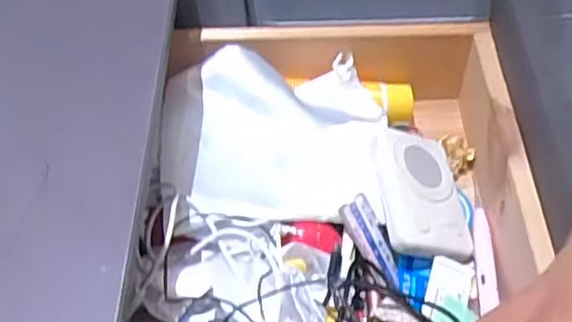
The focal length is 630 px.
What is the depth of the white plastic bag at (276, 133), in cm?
45.1
